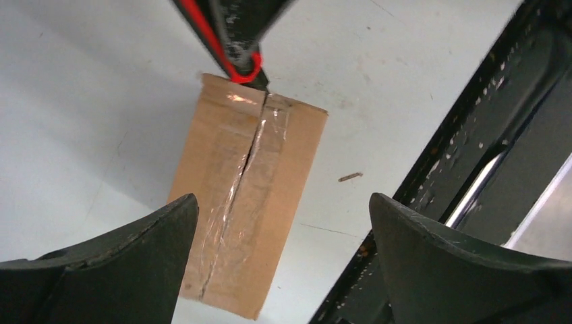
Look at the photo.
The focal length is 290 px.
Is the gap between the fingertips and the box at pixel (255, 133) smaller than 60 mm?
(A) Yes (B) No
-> B
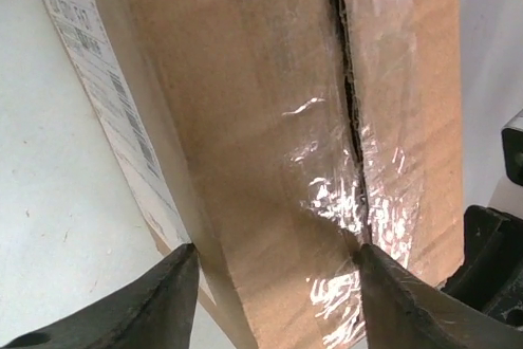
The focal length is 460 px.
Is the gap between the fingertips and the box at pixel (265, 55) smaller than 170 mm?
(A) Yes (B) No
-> A
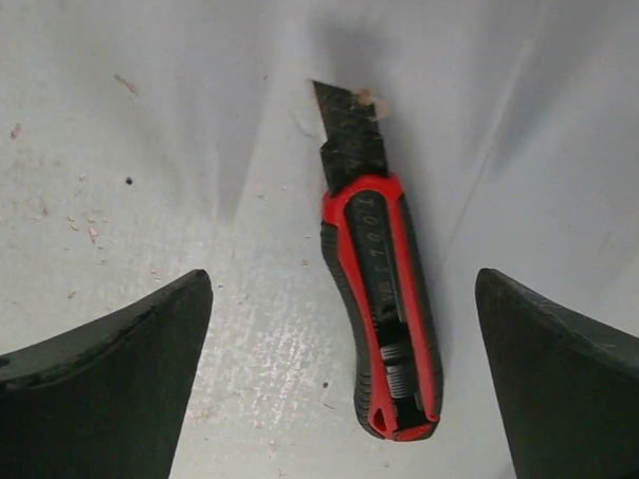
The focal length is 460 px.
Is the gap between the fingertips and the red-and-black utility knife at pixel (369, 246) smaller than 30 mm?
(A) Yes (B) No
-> A
